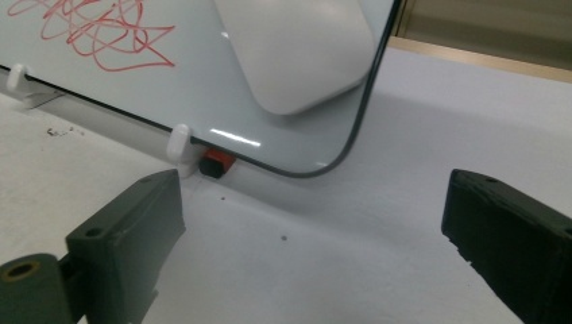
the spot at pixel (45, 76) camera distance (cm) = 22.7
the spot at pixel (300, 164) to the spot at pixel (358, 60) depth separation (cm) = 2.6
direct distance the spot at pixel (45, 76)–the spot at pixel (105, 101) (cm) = 6.8
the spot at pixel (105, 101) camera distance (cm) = 20.6
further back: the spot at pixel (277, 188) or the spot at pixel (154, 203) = spot at pixel (277, 188)
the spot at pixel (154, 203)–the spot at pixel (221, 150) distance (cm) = 10.2
